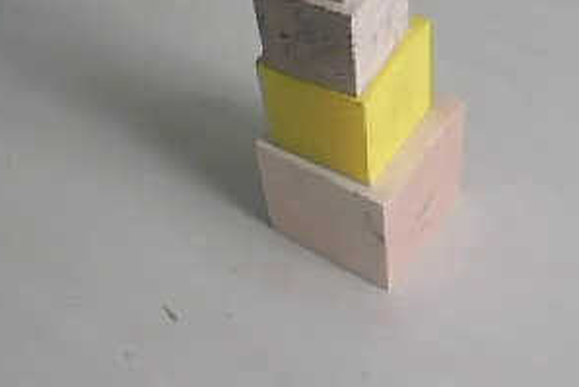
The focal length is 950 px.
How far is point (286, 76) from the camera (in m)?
0.439
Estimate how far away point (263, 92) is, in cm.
45.9
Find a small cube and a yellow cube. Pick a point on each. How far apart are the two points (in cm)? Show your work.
Small cube: pixel (368, 228), depth ≈ 48.5 cm
Yellow cube: pixel (350, 135), depth ≈ 44.3 cm
Gap across the image ≈ 4.6 cm
Depth gap = 48.5 − 44.3 = 4.2 cm
Total distance = √(gap across the image² + depth gap²) = √(4.6² + 4.2²) = 6.2 cm
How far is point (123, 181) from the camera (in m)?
0.592
